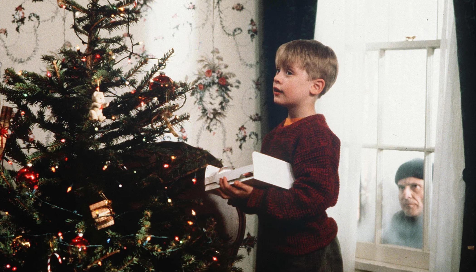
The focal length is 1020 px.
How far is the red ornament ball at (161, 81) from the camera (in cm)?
317.6
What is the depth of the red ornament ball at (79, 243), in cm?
301.5
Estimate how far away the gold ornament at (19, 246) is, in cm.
300.5
